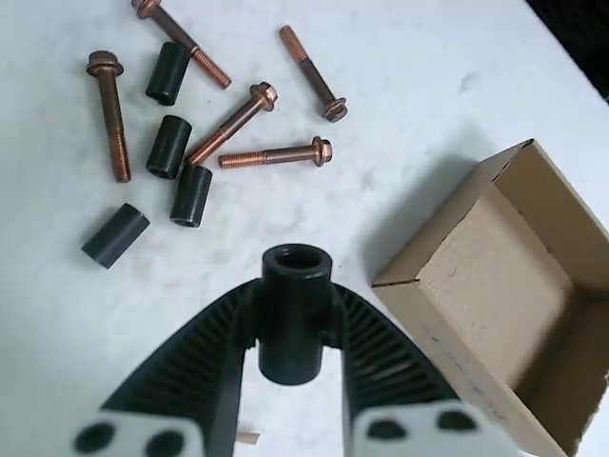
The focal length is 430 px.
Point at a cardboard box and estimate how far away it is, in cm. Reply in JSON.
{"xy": [498, 288], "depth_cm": 31.7}
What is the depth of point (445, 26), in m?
0.349
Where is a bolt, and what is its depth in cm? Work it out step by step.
Location: (105, 67)
Endpoints: (99, 50), (129, 160)
Span in the image = sqrt((129 - 99)^2 + (160 - 50)^2) = 114 px
Actual span ≈ 6.3 cm
Depth = focal length * actual span / span in the image = 430 * 6.3 / 114 = 23.8 cm
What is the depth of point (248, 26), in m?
0.289
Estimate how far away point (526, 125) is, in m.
0.360
